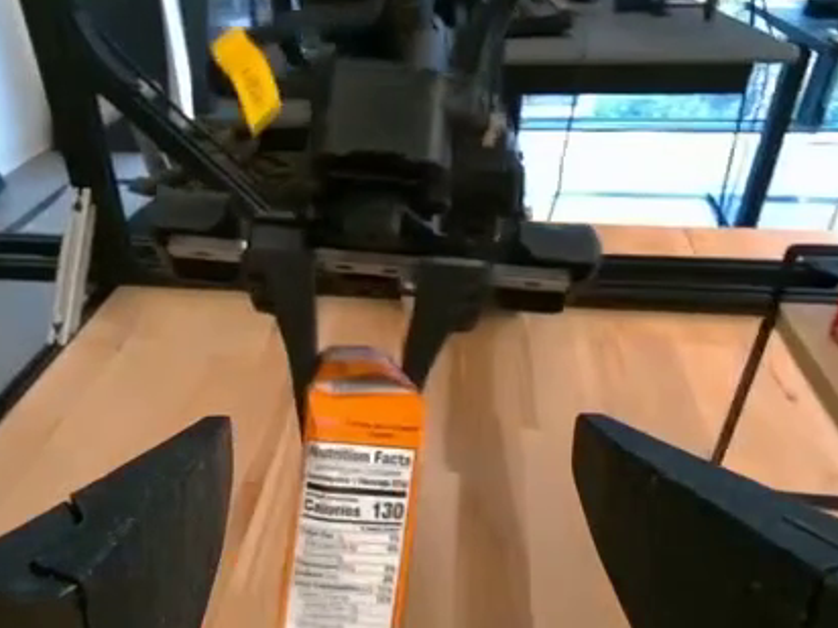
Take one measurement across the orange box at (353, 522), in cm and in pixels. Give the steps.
Real size ≈ 3.8 cm
Edge pixels: (297, 516), (412, 530)
Apparent size = sqrt((412 - 297)^2 + (530 - 516)^2) = 116 px
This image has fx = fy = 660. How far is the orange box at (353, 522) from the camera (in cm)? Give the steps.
Depth = focal length * real size / apparent size = 660 * 3.8 / 116 = 21.6 cm
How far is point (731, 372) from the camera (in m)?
0.539
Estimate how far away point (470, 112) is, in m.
0.228
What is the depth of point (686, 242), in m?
0.724
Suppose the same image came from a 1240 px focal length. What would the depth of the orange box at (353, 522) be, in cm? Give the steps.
Depth = focal length * real size / apparent size = 1240 * 3.8 / 116 = 40.6 cm
